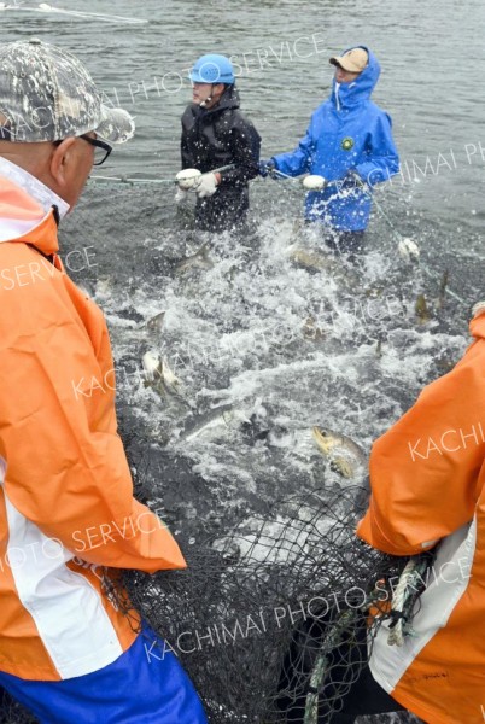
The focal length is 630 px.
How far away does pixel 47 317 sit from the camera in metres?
1.83

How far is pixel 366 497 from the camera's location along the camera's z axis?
4.32 m

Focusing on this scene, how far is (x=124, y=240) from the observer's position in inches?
348

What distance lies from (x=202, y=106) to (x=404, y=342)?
3506 millimetres

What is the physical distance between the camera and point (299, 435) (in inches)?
229

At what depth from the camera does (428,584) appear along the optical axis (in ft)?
7.36

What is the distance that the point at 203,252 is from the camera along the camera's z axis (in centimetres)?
794

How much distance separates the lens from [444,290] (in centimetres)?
754

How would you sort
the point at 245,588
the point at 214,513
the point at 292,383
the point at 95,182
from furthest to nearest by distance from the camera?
the point at 95,182 → the point at 292,383 → the point at 214,513 → the point at 245,588

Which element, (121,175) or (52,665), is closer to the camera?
(52,665)

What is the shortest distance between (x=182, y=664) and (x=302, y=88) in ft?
47.4

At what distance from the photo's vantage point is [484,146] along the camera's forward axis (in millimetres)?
12453

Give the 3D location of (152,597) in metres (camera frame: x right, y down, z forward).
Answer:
(-0.36, 0.95, 2.55)

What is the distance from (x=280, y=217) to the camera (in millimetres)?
9164

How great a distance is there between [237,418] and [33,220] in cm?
402

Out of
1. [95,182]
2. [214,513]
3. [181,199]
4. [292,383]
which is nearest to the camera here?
[214,513]

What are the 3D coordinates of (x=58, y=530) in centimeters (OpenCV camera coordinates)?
(-58, 53, 197)

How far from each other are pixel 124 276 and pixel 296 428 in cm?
346

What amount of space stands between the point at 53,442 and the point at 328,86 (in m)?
14.8

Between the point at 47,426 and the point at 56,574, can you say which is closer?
the point at 47,426

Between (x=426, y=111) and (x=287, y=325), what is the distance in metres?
9.13

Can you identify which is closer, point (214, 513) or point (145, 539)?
point (145, 539)

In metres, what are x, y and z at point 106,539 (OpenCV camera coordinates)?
(-0.45, 0.59, 2.08)
